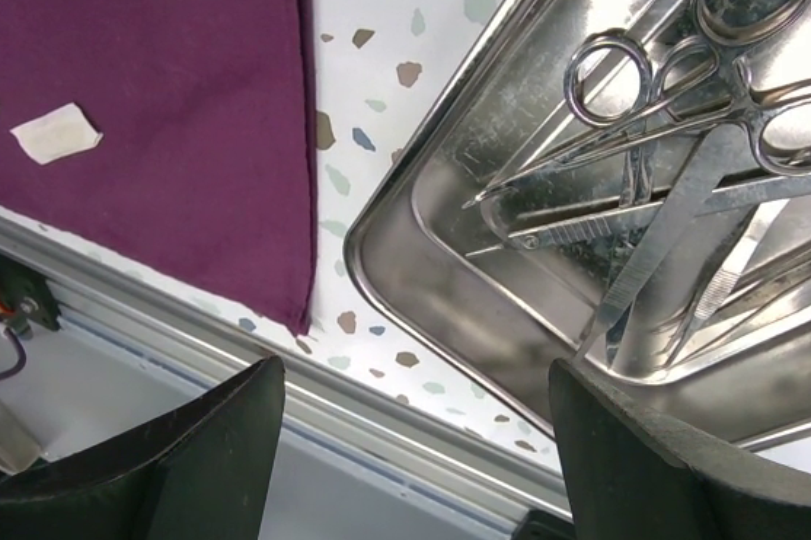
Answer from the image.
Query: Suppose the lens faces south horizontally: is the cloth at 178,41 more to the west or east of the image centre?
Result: east
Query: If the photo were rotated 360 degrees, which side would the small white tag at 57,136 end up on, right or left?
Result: left
